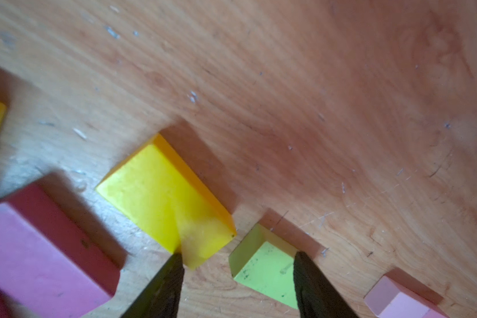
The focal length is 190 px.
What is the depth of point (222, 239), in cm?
9.9
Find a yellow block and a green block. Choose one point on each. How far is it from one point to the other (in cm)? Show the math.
Yellow block: pixel (152, 187), depth ≈ 8.2 cm
Green block: pixel (261, 258), depth ≈ 11.2 cm
Difference across the image ≈ 6.6 cm
Depth difference = 11.2 - 8.2 = 3.0 cm
Distance = sqrt(difference across the image^2 + depth difference^2) = sqrt(6.6^2 + 3.0^2) = 7.2 cm
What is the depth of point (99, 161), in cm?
8.8
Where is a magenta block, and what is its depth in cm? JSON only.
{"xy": [31, 252], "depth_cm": 7.9}
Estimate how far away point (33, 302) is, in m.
0.09
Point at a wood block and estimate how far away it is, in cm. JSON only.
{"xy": [393, 303], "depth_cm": 16.1}
